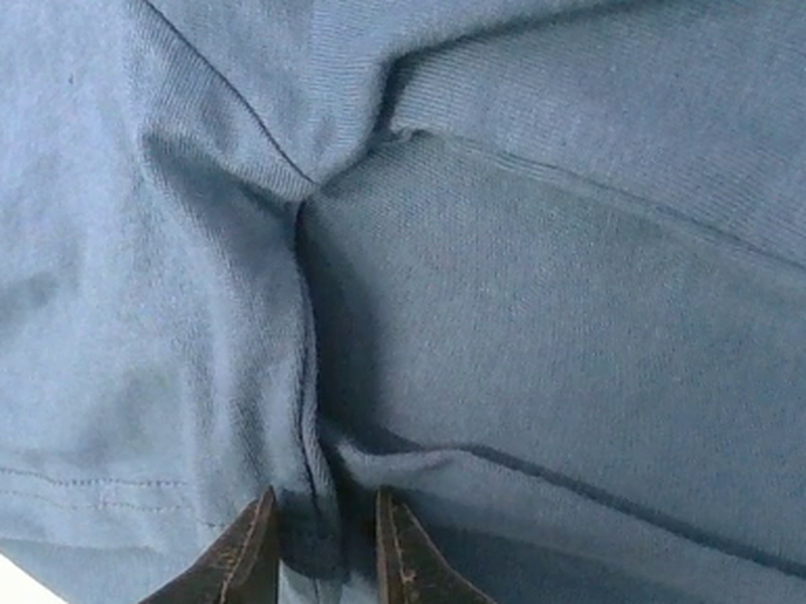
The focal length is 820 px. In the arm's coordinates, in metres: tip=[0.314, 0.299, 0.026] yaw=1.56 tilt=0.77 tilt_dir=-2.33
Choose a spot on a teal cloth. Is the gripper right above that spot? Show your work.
Teal cloth: pixel (314, 510)
Where the gripper would land: (327, 518)
Error right in the picture ≈ -0.002 m
Error up in the picture ≈ 0.002 m
Picture right, in the arm's axes = (cos(yaw), sin(yaw)) = (cos(1.56), sin(1.56)) = (0.011, 1.000)
Picture up, in the arm's axes = (-sin(yaw), cos(yaw)) = (-1.000, 0.011)
Move = error right × picture right + error up × picture up = -0.002 × (0.011, 1.000) + 0.002 × (-1.000, 0.011) = (-0.002, -0.002) m
New position = tip + move = (0.314, 0.299) + (-0.002, -0.002) = (0.312, 0.297) m
Distance to move = √((-0.002)² + (-0.002)²) = 0.003 m
Lined up (within 0.02 m)? 0.003 < 0.02, so yes
